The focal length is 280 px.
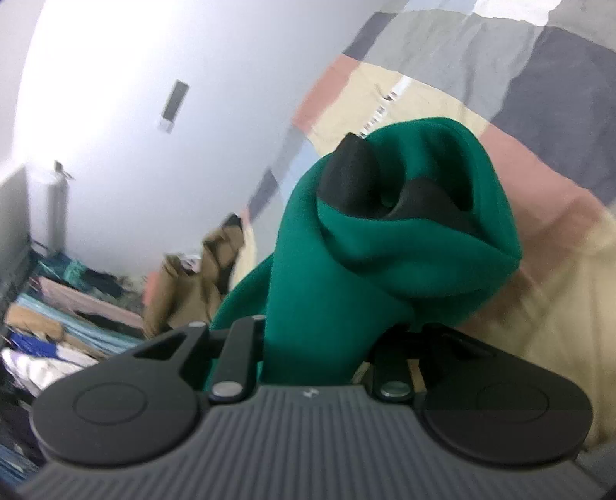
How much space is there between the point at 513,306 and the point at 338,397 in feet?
0.602

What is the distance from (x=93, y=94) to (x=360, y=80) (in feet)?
6.058

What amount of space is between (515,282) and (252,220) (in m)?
0.791

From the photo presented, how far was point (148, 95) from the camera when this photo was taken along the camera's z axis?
4.638 ft

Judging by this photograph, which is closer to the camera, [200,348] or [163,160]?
[200,348]

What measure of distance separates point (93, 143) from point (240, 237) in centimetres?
161.6

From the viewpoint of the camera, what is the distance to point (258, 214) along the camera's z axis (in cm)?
85.1

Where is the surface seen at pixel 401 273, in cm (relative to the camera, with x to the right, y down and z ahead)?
(2.7, 0.7, 8.2)

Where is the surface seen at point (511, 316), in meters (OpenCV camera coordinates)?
(0.148, 0.050, 0.168)

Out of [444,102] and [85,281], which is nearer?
[444,102]

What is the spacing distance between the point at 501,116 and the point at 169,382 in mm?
319

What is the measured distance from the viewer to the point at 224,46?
4.350ft

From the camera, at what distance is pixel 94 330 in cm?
145.2

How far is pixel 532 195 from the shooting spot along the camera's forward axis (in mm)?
175

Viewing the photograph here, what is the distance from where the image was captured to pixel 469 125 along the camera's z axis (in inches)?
9.98

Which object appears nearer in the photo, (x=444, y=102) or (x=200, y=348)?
(x=200, y=348)

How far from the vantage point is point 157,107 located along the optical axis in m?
1.483

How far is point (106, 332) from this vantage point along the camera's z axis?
1.506 m

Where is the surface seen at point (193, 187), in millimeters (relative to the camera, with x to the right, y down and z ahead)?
(-804, -432, 1880)

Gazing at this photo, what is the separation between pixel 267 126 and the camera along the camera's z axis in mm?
1701

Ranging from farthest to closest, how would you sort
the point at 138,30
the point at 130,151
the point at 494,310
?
the point at 130,151, the point at 138,30, the point at 494,310

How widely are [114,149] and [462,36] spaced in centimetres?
206.7

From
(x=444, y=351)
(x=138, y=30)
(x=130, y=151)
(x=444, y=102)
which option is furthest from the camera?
(x=130, y=151)
